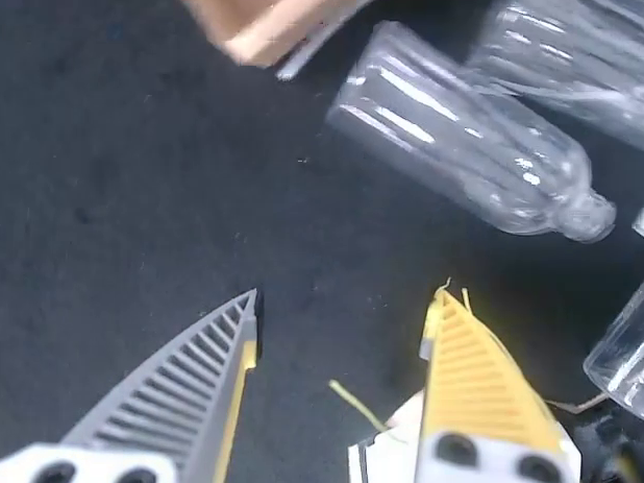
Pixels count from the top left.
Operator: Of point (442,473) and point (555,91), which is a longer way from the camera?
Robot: Point (555,91)
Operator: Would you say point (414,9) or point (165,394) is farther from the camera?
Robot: Point (414,9)
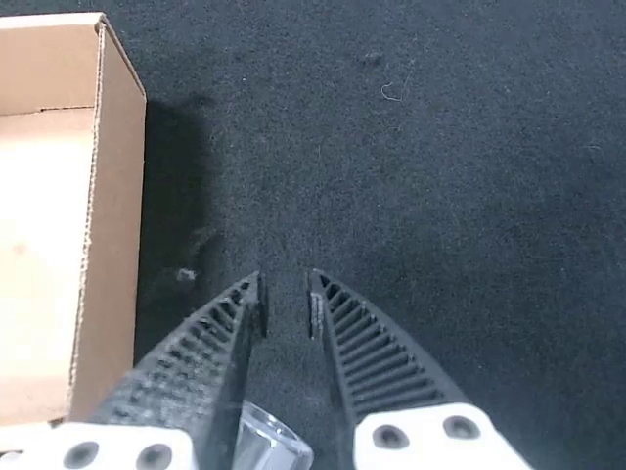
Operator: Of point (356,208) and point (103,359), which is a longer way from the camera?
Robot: Point (356,208)
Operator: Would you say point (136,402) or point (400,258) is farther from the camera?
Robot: Point (400,258)
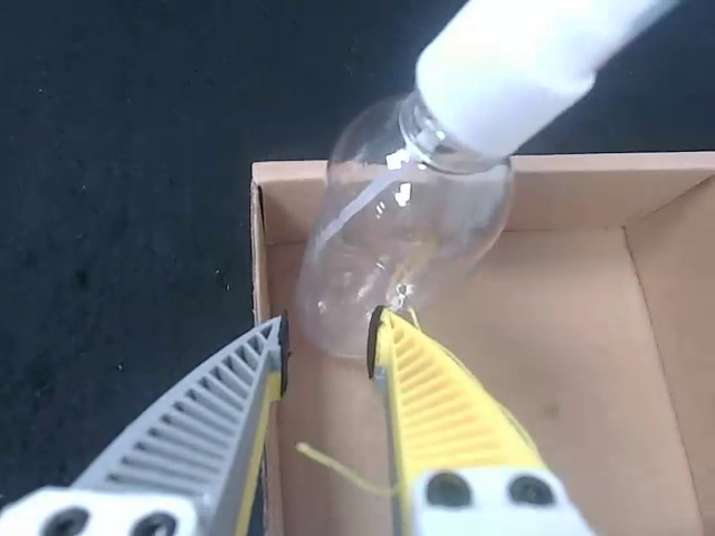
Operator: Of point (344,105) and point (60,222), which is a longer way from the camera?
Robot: Point (344,105)
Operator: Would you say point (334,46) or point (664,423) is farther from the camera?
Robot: Point (334,46)
